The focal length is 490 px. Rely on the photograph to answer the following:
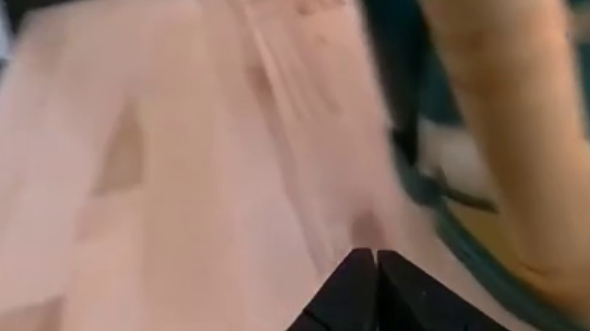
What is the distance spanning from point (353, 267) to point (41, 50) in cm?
49.7

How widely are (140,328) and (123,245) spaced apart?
0.192 ft

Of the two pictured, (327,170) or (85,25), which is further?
(85,25)

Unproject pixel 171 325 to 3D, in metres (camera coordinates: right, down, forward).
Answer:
(-0.057, 0.075, 0.231)

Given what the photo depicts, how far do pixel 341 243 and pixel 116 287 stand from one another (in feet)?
0.38

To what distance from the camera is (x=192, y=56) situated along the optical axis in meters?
0.43

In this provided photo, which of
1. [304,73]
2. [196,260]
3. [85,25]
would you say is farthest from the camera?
[85,25]

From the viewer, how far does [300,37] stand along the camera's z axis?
416mm

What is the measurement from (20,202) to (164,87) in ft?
0.44

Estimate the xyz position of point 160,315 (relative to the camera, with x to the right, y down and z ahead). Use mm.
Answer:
(-63, 71, 236)

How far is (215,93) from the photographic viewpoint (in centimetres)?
37.6

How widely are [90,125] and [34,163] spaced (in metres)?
0.05

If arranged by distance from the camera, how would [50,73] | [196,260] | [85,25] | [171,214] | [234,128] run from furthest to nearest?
[85,25] → [50,73] → [234,128] → [171,214] → [196,260]

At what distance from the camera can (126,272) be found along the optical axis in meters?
0.26

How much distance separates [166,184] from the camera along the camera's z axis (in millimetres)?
308

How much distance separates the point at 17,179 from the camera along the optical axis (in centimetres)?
34.3

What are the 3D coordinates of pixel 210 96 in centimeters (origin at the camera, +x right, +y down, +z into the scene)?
(-6.2, -5.1, 37.4)

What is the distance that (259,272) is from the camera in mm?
243

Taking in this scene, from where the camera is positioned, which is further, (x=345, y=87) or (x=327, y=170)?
(x=345, y=87)

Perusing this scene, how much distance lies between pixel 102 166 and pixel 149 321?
13.7 centimetres

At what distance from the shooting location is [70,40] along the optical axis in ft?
1.66

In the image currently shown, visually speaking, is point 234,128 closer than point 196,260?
No

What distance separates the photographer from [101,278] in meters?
0.26
